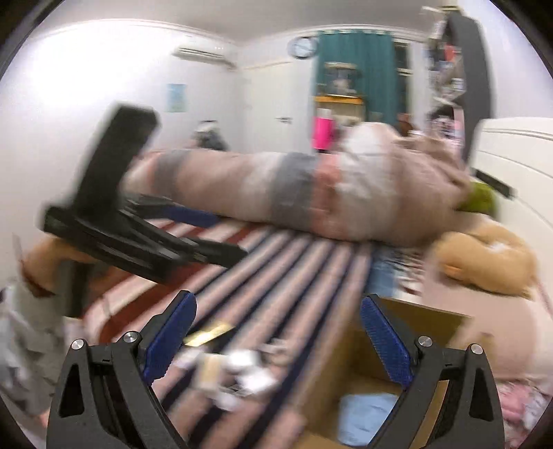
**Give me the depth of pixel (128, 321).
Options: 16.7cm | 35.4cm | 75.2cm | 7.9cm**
35.4cm

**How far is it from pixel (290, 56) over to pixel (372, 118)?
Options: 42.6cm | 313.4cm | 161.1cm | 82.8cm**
161.1cm

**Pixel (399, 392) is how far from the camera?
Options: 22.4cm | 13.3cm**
22.4cm

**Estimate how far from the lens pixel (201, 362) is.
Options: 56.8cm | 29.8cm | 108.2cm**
29.8cm

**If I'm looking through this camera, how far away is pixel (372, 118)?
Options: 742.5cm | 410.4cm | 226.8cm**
226.8cm

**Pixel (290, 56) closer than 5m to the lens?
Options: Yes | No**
Yes

